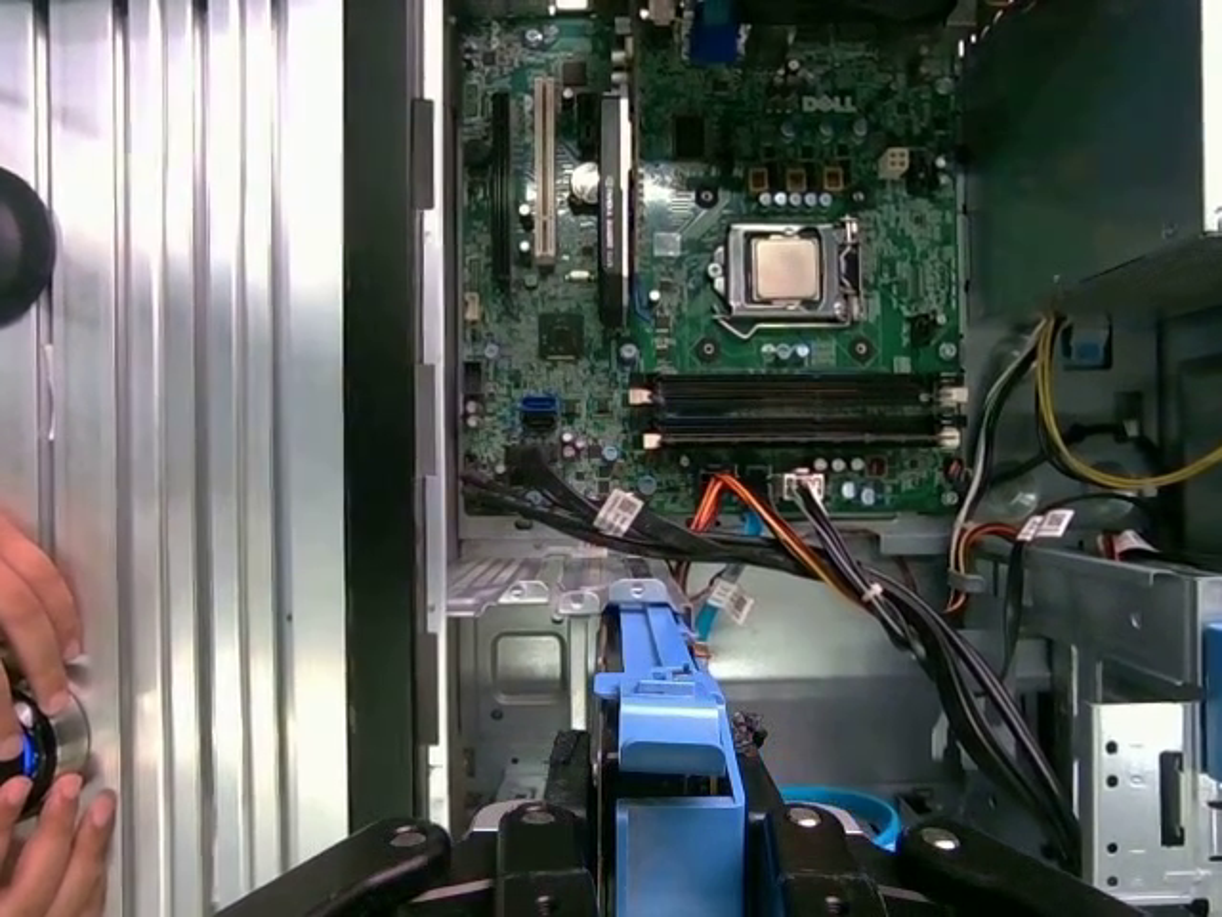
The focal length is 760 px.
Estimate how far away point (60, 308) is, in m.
0.380
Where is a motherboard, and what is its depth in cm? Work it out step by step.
Pixel: (711, 218)
Edges: (463, 263), (957, 268)
Size in the image = √((957 - 463)² + (268 - 263)²) = 494 px
Actual size ≈ 24.3 cm
Depth = focal length × actual size / size in the image = 760 × 24.3 / 494 = 37.4 cm
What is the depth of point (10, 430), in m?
0.379
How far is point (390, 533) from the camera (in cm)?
20.7
